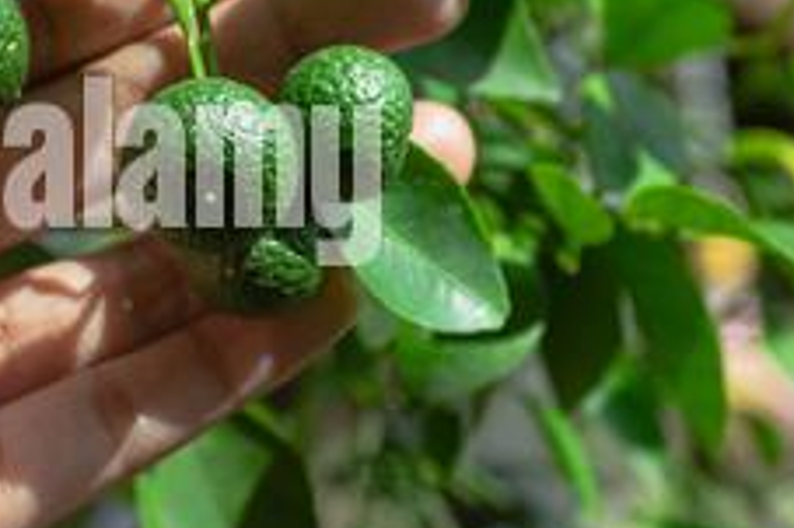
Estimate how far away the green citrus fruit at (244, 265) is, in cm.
26.7
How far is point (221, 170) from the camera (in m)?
0.249
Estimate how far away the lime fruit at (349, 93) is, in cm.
25.7
